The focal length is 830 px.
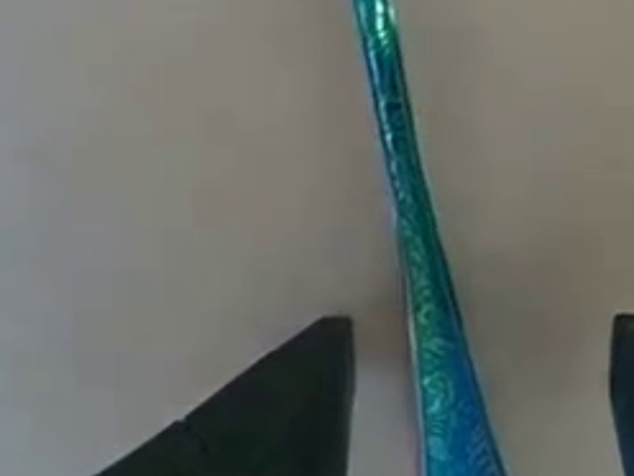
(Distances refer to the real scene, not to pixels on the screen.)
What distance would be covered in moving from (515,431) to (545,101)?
5.0 centimetres

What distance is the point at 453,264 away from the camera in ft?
0.35

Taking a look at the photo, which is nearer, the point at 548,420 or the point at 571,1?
the point at 571,1

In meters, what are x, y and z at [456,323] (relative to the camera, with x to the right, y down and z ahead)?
(0.019, 0.011, 0.108)

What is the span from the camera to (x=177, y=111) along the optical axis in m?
0.10

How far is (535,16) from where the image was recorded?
9.3 centimetres

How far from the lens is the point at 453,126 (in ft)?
0.32

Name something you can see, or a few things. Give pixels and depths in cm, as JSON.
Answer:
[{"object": "fork", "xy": [400, 175], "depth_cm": 10.0}]

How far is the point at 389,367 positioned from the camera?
112 mm

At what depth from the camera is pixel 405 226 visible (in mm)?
102

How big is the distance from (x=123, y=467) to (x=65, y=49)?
46 millimetres

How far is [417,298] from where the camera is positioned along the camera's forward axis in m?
0.11

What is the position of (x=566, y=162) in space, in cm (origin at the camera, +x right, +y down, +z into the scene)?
(3.2, -1.0, 10.2)

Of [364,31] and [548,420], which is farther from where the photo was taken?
[548,420]

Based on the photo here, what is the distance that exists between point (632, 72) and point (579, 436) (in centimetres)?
5.5

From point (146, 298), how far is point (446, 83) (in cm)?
4.5

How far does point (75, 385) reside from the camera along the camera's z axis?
0.11 metres
